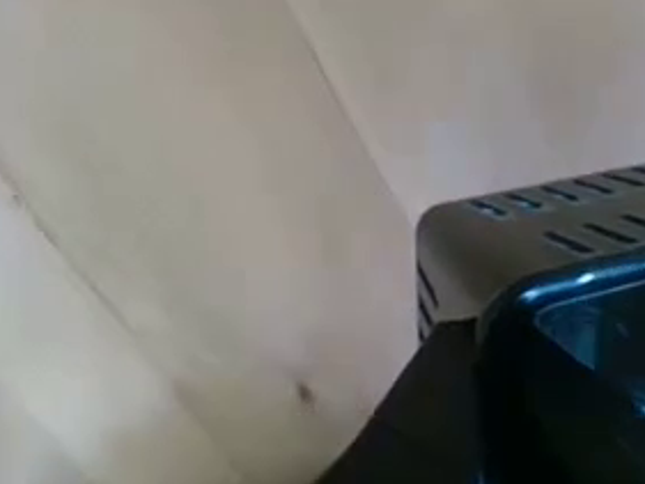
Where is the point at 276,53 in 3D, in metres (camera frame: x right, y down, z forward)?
(-0.011, -0.049, 0.196)

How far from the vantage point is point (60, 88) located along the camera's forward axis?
203 millimetres

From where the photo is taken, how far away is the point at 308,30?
19.3cm

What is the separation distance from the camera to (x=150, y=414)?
0.243 metres

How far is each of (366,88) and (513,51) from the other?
0.132ft

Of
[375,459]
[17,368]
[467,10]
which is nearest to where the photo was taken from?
[375,459]

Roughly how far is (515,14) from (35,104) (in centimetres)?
12.9

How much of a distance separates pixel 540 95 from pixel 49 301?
0.153 metres

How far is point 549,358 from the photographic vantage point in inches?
3.48

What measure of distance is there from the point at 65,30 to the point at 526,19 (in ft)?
0.390

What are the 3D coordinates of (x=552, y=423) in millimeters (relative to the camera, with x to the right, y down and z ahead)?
(23, 18, 72)

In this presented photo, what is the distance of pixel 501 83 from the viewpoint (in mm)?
197

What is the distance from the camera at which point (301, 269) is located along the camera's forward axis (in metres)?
0.221

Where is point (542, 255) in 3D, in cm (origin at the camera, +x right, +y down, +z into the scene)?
(2.9, 0.2, 9.5)

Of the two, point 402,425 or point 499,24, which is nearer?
point 402,425

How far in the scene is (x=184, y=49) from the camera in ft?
0.646

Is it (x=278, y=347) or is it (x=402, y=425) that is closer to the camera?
(x=402, y=425)

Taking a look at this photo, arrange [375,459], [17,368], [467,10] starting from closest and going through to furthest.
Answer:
[375,459], [467,10], [17,368]

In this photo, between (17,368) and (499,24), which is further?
(17,368)

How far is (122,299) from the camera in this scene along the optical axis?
22.6 centimetres

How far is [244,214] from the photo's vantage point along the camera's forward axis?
0.214 metres

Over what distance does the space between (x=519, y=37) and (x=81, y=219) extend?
0.131 meters

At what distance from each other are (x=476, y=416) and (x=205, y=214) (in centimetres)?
15.0
